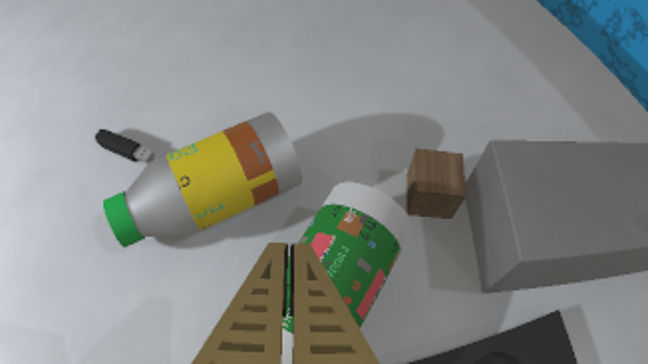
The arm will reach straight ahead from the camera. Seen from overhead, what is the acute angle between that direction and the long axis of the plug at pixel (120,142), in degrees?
72

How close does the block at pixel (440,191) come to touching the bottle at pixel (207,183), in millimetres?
65

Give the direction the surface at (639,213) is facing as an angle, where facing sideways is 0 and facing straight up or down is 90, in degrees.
90

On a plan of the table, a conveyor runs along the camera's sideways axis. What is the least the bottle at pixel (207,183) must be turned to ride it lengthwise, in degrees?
30

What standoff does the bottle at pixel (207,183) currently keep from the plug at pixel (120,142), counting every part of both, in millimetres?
24

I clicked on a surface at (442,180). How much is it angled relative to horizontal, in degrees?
0

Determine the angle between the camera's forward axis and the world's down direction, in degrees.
31

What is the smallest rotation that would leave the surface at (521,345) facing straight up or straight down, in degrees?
1

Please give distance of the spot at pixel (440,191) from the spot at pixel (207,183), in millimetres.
128

